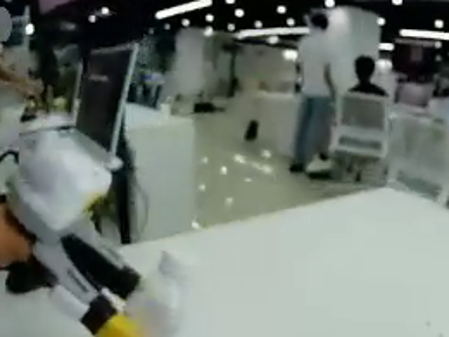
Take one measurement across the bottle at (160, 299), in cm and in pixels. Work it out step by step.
True span ≈ 4.3 cm
Edges: (141, 285), (182, 314)
Span in the image = √((182 − 141)² + (314 − 285)²) = 50 px
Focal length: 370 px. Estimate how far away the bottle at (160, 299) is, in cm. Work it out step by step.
Depth = focal length × true span / span in the image = 370 × 4.3 / 50 = 31.8 cm
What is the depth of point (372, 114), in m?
2.739
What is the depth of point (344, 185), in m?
3.447
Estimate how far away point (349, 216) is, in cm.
92.3
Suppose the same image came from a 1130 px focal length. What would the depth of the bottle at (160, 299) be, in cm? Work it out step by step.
Depth = focal length × true span / span in the image = 1130 × 4.3 / 50 = 97.2 cm
